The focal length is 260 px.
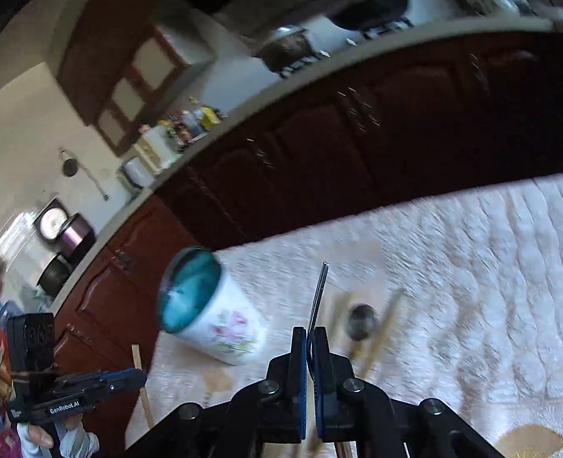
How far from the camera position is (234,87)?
1.39 m

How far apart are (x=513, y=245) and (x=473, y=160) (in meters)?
0.67

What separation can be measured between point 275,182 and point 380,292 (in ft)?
2.78

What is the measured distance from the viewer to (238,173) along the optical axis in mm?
1107

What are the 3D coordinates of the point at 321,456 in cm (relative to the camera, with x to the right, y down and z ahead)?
(3.3, 20.8, 16.6)

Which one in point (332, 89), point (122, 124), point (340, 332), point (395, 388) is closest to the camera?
point (395, 388)

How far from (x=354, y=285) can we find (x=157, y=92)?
1.54 metres

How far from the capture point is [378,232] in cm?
30.0

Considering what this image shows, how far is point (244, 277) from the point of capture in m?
0.43

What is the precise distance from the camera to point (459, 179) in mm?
735

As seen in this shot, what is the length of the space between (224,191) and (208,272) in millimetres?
904

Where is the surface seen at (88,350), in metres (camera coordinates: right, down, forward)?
(-0.971, 0.532, 0.884)

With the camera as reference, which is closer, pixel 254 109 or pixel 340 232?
pixel 340 232

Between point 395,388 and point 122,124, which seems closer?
point 395,388

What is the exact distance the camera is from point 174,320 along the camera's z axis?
0.32 m

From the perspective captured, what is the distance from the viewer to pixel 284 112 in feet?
2.78

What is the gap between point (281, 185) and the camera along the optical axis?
1072 millimetres

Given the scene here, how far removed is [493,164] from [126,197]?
7.183 feet

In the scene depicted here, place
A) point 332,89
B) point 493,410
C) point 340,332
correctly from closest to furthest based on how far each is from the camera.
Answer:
point 493,410 < point 340,332 < point 332,89

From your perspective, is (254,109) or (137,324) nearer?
(254,109)

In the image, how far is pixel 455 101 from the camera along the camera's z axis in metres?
0.58

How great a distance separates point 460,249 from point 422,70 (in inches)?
25.44

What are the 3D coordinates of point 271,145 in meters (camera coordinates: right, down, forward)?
(-0.044, -0.326, 0.959)
